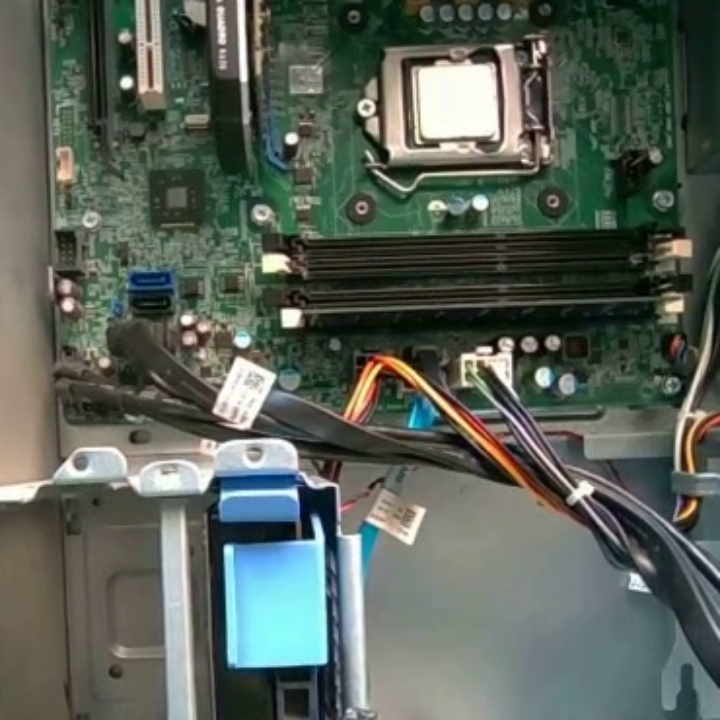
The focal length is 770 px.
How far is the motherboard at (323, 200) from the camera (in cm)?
29.9
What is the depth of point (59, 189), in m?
0.30
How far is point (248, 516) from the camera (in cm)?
15.8
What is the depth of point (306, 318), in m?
0.28
